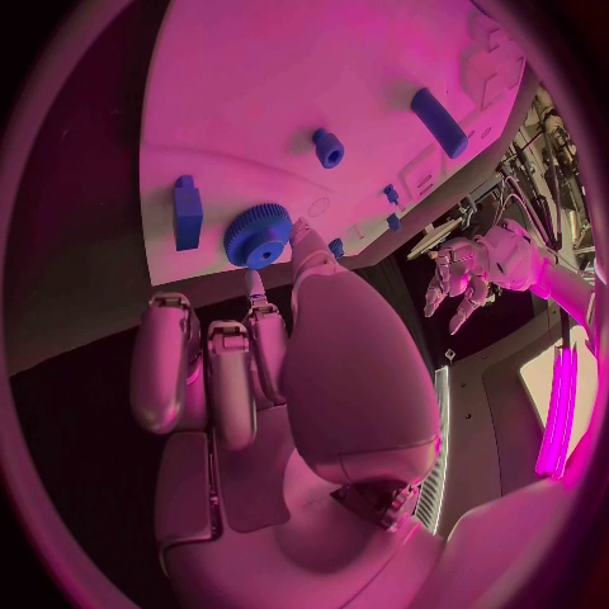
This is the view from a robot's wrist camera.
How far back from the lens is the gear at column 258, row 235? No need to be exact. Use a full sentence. In this image, the depth of the gear at column 258, row 235 is roughly 12 centimetres.
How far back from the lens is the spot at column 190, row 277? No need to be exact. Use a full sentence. In this image, the depth of the spot at column 190, row 277 is roughly 14 centimetres.
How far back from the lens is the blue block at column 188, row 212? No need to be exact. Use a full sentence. In this image, the depth of the blue block at column 188, row 212 is roughly 6 centimetres.
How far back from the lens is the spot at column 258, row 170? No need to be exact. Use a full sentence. In this image, the depth of the spot at column 258, row 170 is roughly 9 centimetres.
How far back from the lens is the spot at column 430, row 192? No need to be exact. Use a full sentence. In this image, the depth of the spot at column 430, row 192 is roughly 24 centimetres.
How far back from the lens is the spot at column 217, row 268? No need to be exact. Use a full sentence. In this image, the depth of the spot at column 217, row 268 is roughly 16 centimetres.
